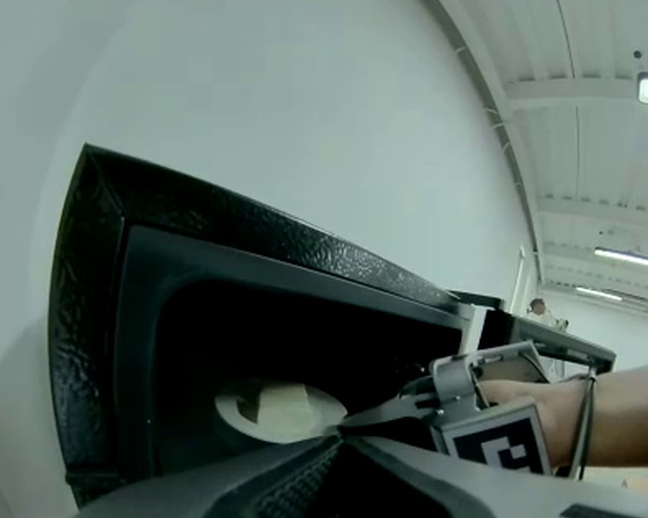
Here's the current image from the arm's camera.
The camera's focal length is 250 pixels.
Operator: Can you see whether pixel (473, 384) or pixel (184, 270) is farther from the camera?
Robot: Pixel (473, 384).
Operator: At what distance from the camera does pixel (498, 113) appear? In cm, please.
Robot: 165.0 cm.
Operator: More than 51 cm between the camera and pixel (339, 126)? Answer yes or no.
Robot: Yes.
Operator: What is the distance between the camera and pixel (336, 226)? In cm, please.
Robot: 79.2 cm.
